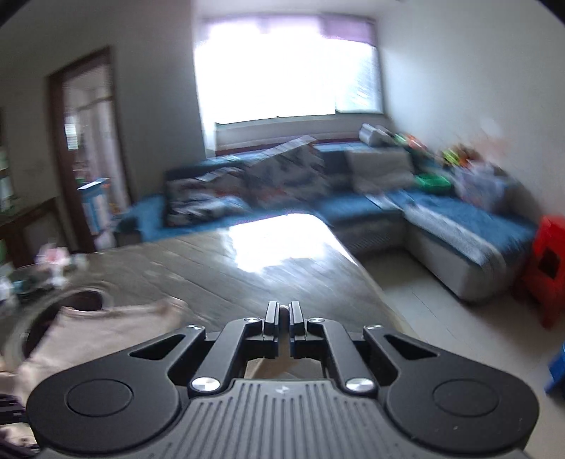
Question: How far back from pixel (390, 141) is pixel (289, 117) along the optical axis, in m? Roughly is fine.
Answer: 0.4 m.

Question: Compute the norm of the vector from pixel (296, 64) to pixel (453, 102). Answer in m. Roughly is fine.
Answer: 1.7 m.

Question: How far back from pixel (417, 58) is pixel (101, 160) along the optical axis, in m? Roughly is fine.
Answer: 1.7 m.

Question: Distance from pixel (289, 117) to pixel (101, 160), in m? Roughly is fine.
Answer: 3.3 m.

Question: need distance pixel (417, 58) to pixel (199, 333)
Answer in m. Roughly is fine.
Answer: 2.9 m.

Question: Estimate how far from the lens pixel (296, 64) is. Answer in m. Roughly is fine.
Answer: 2.5 m.

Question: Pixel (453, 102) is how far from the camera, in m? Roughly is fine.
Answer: 1.7 m.

